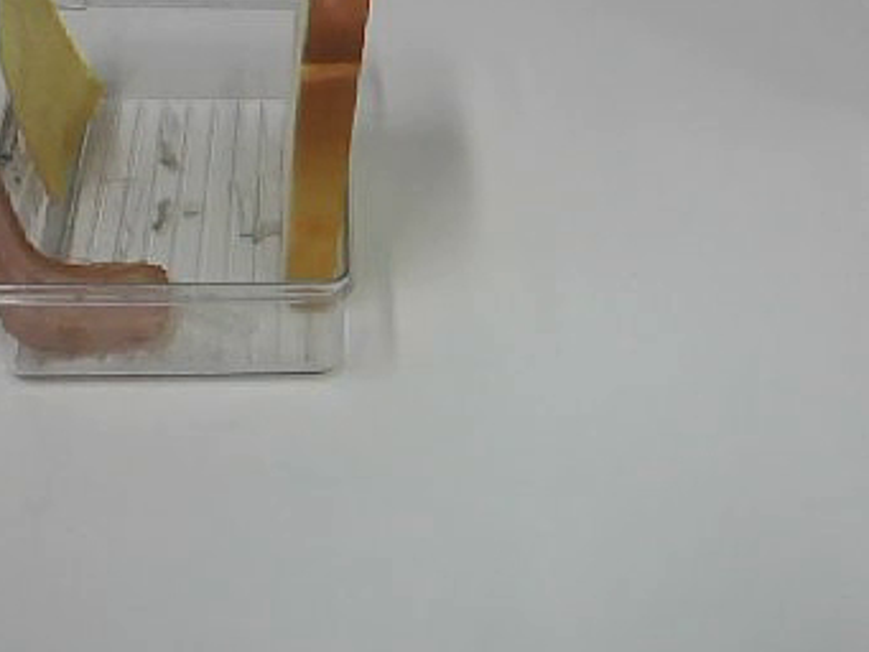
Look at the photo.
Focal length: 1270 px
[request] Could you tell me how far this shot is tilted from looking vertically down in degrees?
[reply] 45°
